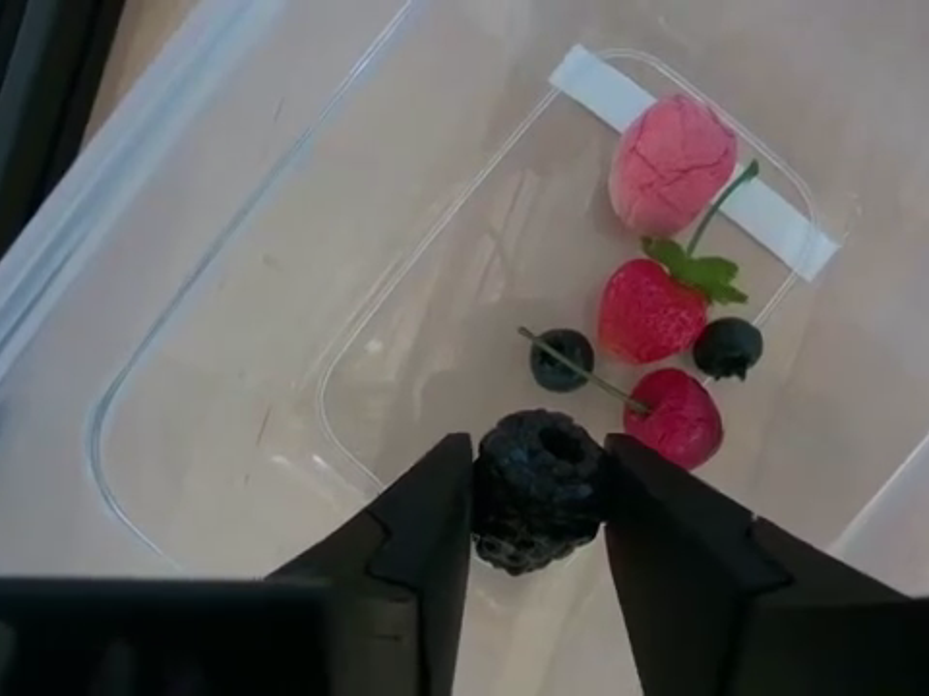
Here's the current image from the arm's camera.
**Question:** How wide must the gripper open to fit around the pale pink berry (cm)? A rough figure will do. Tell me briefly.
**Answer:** Around 3 centimeters across.

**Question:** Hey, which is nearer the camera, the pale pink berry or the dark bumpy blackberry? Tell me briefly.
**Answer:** the dark bumpy blackberry

